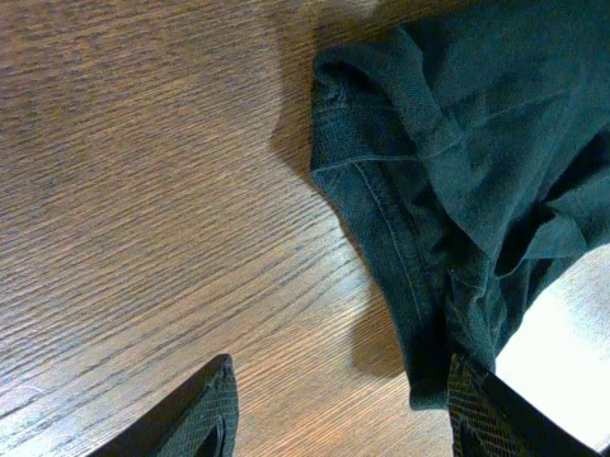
How far does point x=375, y=371 lie from the point of view of this shot? Use m. No need to be exact. Use a full sentence.
Answer: In this image, the depth of point x=375, y=371 is roughly 0.20m.
is point x=197, y=301 closer than 0.2m to the camera
Answer: Yes
How much greater is the camera distance to point x=403, y=281 than to point x=223, y=149? Use m. No need to be exact. Use a full sentence.
Answer: The depth gap between point x=223, y=149 and the farther point x=403, y=281 is 0.04m.
Find the depth of point x=325, y=117. Use m. No need to be exact. Use a full sentence.
Answer: The z-distance from the camera to point x=325, y=117 is 0.14m.
Okay, point x=327, y=192 versus point x=62, y=37: which one's closer to the camera? Use a full sentence.
Answer: Out of point x=327, y=192 and point x=62, y=37, closest to the camera is point x=62, y=37.
